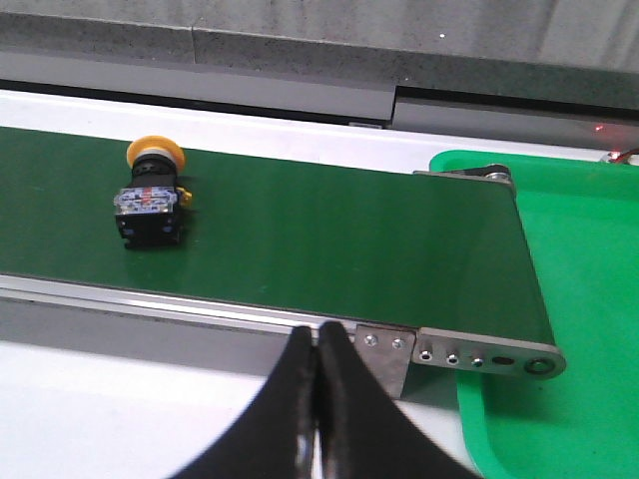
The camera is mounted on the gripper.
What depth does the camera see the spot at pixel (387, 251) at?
The photo places the spot at pixel (387, 251) at a depth of 31.5 cm.
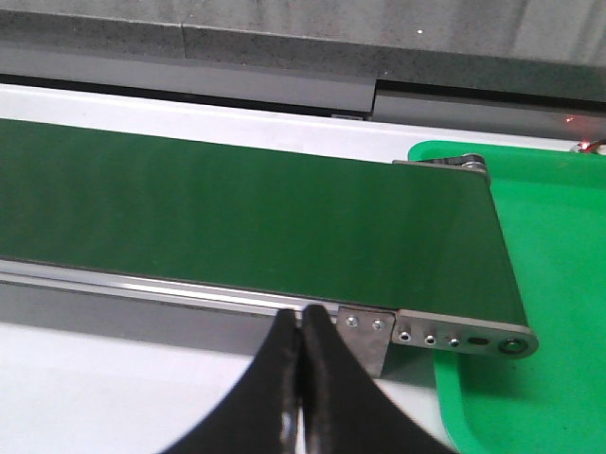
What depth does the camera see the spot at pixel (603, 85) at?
The photo places the spot at pixel (603, 85) at a depth of 49.2 cm.
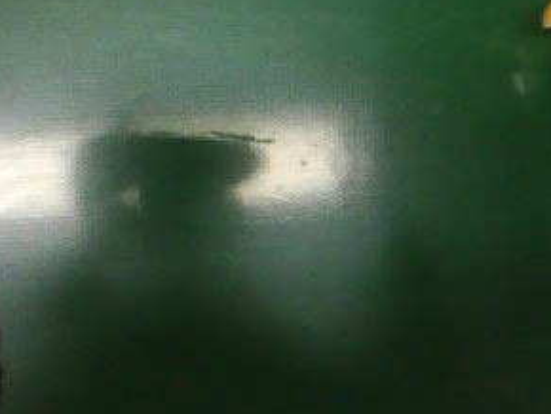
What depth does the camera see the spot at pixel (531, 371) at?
The photo places the spot at pixel (531, 371) at a depth of 21.2 cm.
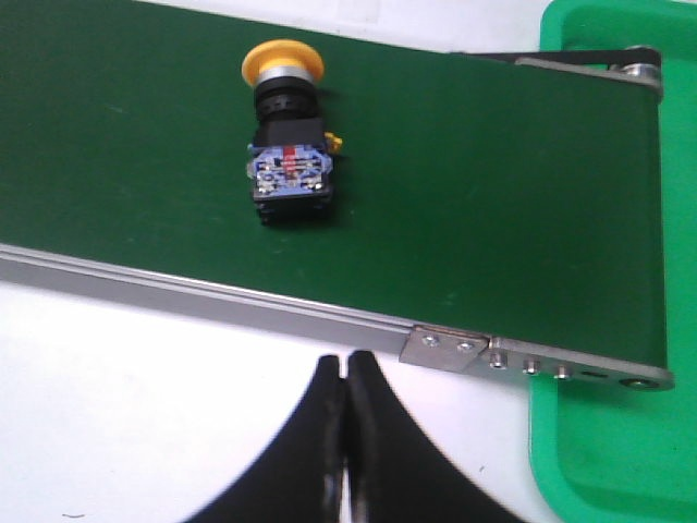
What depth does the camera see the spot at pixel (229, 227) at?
The photo places the spot at pixel (229, 227) at a depth of 24.8 cm.
